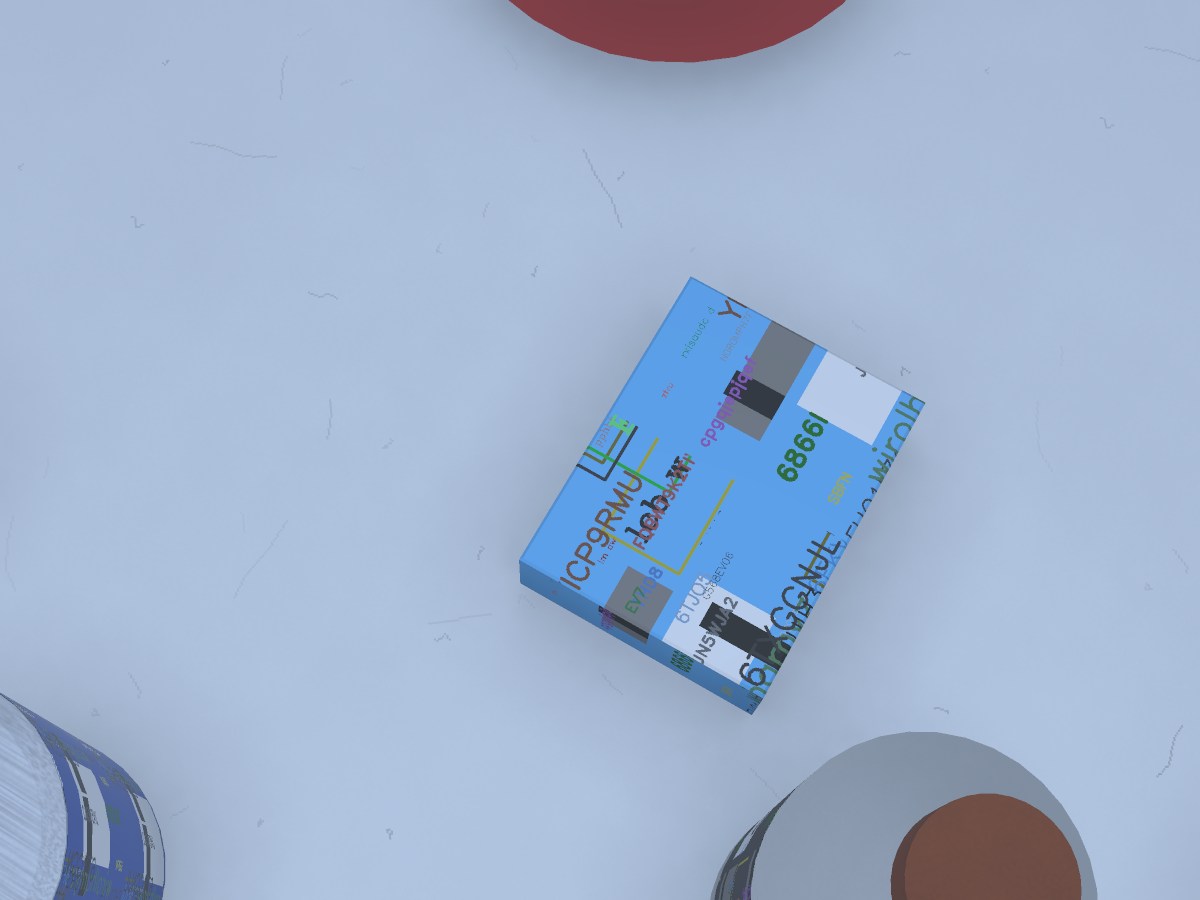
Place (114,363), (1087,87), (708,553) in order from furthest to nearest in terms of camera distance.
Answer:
(1087,87) → (114,363) → (708,553)

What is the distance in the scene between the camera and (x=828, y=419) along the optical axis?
48.4cm

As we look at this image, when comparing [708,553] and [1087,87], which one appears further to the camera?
[1087,87]

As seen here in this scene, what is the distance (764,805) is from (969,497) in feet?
0.342

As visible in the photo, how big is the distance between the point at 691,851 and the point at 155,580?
162mm

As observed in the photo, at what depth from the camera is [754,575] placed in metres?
0.470

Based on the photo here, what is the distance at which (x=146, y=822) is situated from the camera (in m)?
0.454

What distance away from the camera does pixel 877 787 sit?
0.347 metres

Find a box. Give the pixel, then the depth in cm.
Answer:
(719, 494), 47.7 cm

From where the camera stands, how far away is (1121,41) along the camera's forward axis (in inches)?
21.76

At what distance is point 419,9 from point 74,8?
0.103 metres

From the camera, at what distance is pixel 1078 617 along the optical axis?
499 millimetres

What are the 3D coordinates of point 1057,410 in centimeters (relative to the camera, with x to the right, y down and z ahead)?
(13.0, -1.1, 51.7)

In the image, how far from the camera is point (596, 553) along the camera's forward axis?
471 millimetres

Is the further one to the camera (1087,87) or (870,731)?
(1087,87)

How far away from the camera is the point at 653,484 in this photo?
1.564ft

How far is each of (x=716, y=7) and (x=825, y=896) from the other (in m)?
0.294

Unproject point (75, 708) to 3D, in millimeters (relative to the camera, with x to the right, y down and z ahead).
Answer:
(-140, 69, 484)
